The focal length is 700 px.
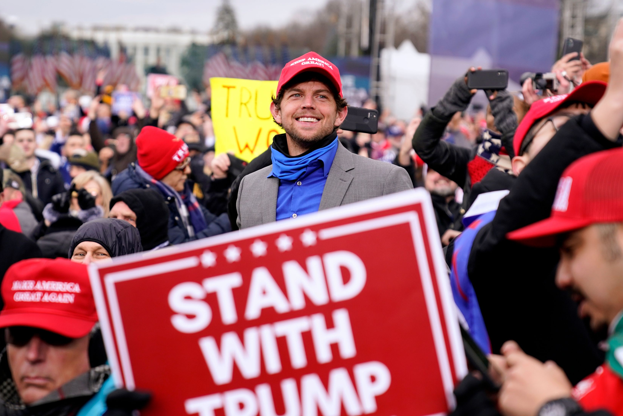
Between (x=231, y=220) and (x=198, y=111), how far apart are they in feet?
42.3

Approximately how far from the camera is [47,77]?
33167 mm

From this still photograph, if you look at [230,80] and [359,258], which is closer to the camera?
[359,258]

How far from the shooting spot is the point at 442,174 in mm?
4583

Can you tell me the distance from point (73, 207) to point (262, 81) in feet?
5.55

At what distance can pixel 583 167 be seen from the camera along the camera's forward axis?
147cm

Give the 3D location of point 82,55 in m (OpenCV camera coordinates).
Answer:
(-11.28, -7.47, 34.08)

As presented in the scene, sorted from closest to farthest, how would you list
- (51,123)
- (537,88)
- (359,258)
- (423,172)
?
(359,258)
(537,88)
(423,172)
(51,123)

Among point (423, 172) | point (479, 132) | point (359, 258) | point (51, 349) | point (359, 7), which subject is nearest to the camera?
point (359, 258)

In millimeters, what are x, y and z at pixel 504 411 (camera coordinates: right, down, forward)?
(392, 415, 1430)

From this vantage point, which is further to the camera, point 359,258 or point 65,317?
point 65,317

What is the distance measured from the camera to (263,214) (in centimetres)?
302

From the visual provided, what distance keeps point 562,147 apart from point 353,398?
2.64 feet

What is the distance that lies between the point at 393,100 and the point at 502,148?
66.3 ft

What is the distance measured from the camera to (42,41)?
110 ft

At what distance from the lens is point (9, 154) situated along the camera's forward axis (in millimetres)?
7208

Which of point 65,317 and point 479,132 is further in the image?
point 479,132

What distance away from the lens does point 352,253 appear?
1506 millimetres

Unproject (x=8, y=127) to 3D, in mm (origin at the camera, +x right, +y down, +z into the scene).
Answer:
(-3803, -1012, 8696)

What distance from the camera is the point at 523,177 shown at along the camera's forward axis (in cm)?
180

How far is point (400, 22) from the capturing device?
71801mm

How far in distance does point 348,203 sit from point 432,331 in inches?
56.9

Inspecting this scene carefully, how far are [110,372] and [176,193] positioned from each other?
2.98 meters
